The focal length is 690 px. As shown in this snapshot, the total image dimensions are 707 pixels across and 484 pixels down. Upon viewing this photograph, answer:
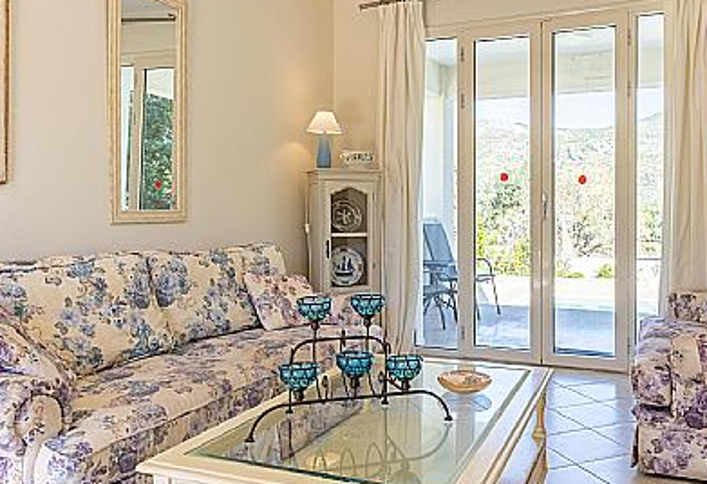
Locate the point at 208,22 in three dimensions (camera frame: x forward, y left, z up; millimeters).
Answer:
(4015, 810, 1251)

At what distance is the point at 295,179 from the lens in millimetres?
4846

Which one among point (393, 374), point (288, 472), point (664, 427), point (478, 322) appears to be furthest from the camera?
point (478, 322)

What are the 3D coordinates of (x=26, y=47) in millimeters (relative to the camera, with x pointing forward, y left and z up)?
(3010, 1343, 807)

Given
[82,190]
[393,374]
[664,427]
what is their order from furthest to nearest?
[82,190]
[664,427]
[393,374]

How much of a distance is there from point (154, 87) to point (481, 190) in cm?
232

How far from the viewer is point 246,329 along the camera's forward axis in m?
3.58

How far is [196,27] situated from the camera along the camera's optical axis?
12.9 feet

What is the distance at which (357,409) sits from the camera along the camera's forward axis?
211 centimetres

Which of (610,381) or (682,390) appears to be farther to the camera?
(610,381)

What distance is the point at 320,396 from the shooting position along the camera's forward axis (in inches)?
88.2

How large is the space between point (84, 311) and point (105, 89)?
3.74ft

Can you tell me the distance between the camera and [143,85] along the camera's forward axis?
141 inches

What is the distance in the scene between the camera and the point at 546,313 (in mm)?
4644

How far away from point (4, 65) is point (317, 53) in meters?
2.56

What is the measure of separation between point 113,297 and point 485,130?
2.88m

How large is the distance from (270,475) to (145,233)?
2.30m

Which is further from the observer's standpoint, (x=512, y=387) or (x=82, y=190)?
(x=82, y=190)

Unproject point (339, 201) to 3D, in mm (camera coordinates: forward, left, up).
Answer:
(4800, 89, 282)

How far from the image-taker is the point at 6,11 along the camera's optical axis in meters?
2.90

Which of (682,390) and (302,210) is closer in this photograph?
(682,390)

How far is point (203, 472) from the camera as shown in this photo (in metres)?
1.63

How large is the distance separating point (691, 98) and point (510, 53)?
1293 mm
